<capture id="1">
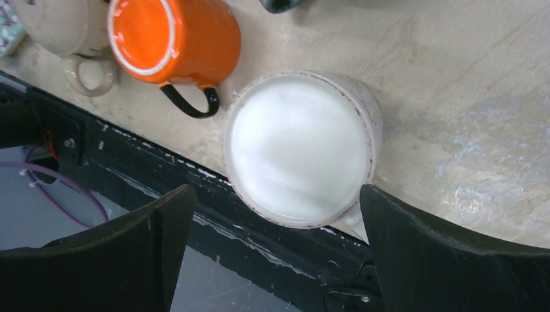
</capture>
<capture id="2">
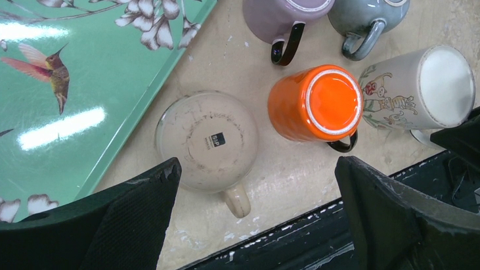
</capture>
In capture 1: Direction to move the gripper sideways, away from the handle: right.
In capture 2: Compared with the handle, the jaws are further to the left in the image.
